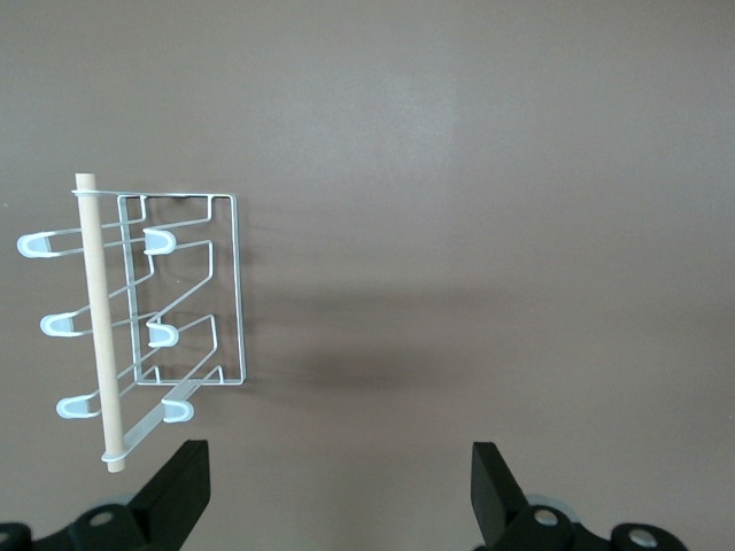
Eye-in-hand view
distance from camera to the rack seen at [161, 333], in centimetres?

37.5 cm

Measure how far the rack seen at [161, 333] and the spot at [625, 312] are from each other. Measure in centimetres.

50.1 cm

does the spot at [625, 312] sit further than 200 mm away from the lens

yes

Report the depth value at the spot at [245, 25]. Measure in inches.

18.4 in

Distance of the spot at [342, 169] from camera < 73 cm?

yes

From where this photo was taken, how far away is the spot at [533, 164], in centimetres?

49.2 cm

